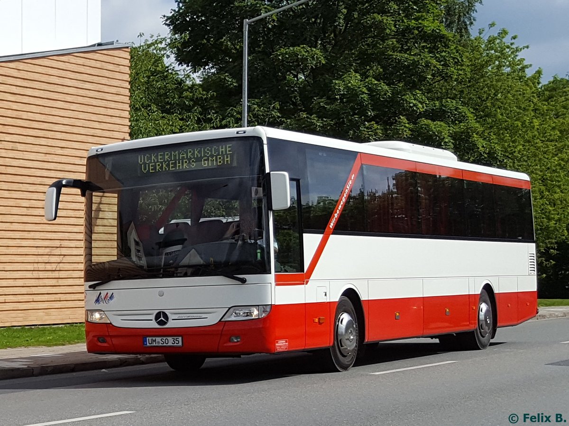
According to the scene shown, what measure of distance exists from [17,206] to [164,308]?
11.0 metres

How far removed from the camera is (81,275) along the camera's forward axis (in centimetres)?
2370

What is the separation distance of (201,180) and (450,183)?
637 cm

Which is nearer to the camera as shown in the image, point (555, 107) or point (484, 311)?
point (484, 311)

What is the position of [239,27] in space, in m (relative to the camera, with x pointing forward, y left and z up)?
(39.06, 1.80, 7.46)

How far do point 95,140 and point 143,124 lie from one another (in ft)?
17.7

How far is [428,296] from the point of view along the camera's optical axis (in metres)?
16.2

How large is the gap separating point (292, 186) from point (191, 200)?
141 cm

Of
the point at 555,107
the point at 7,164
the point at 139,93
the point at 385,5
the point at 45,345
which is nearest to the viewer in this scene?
the point at 45,345

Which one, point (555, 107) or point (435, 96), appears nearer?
point (435, 96)

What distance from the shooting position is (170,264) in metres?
12.4

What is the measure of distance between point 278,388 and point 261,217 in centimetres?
212

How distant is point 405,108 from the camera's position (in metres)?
37.1

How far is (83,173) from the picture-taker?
2403cm

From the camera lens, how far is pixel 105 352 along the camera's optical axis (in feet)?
42.2

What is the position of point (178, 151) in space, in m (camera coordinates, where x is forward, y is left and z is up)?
(12.75, 1.39, 0.81)

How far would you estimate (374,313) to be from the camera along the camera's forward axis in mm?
14477

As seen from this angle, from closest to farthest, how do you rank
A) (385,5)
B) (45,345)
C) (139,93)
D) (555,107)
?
(45,345)
(139,93)
(385,5)
(555,107)

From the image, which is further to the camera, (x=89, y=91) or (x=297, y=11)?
(x=297, y=11)

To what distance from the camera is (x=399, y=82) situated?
38.4m

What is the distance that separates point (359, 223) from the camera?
1432 centimetres

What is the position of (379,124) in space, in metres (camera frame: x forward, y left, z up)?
(37.03, -3.61, 3.36)

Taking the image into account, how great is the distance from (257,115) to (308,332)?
2457 cm
